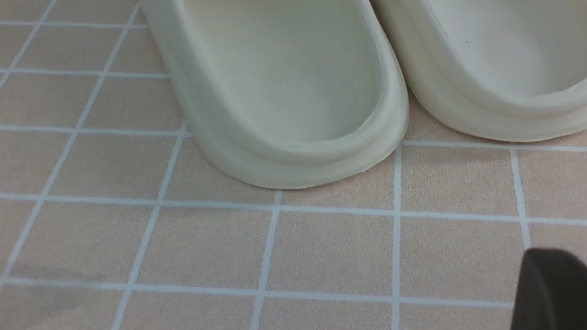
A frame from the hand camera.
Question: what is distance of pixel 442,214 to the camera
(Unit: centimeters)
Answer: roughly 27.4 cm

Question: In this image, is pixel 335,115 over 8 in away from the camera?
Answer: yes

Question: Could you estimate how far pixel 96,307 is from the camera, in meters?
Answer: roughly 0.254 m

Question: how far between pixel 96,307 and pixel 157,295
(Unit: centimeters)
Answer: roughly 2.1 cm

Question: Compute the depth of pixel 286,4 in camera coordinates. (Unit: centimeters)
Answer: roughly 34.1 cm

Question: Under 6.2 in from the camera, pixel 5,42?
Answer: no

